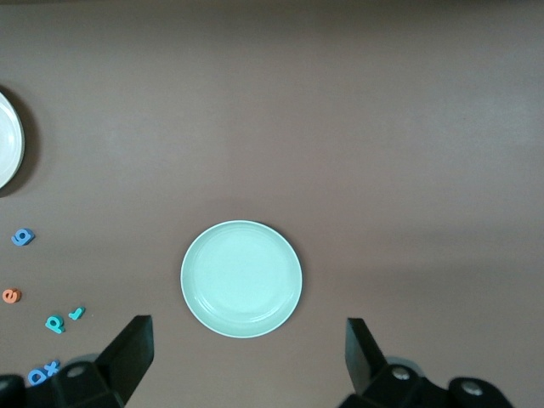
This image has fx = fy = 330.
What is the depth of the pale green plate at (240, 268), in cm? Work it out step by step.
Actual size ≈ 19.8 cm
Edge pixels: (181, 279), (301, 279)
Apparent size = 301 − 181 = 120 px
Depth = focal length × actual size / apparent size = 330 × 19.8 / 120 = 54.5 cm
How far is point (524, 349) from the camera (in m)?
0.548
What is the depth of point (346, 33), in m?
0.511
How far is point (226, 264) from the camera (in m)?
0.556
